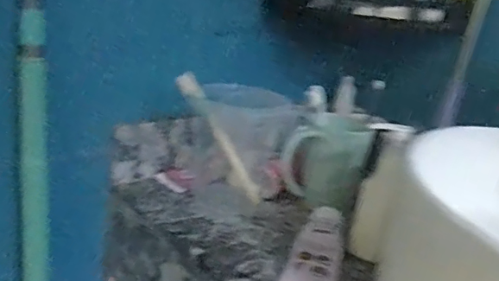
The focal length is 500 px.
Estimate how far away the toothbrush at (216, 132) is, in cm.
61.7
